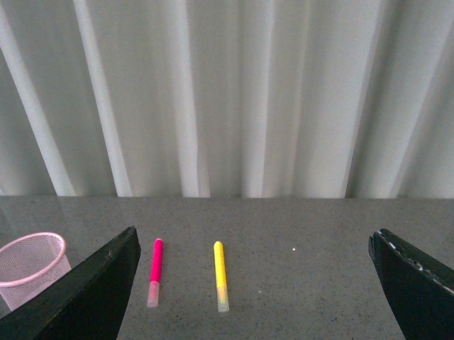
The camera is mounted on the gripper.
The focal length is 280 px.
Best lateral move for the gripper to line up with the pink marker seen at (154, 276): left.
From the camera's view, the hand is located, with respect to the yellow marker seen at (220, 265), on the right.
